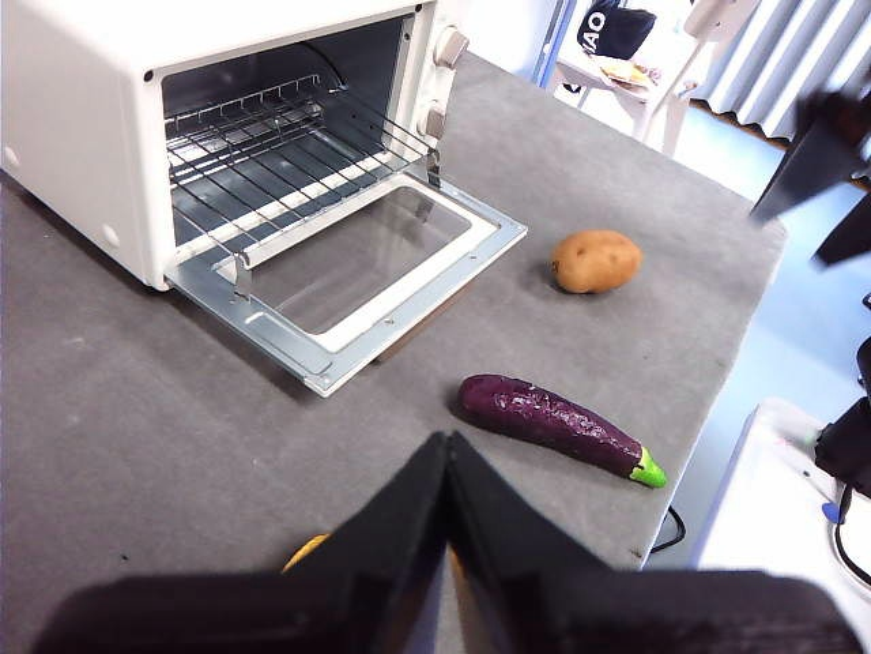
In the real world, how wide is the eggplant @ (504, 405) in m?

0.037

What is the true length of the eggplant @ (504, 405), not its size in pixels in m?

0.151

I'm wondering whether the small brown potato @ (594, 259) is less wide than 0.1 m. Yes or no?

yes

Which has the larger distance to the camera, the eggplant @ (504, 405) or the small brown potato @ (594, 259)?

small brown potato

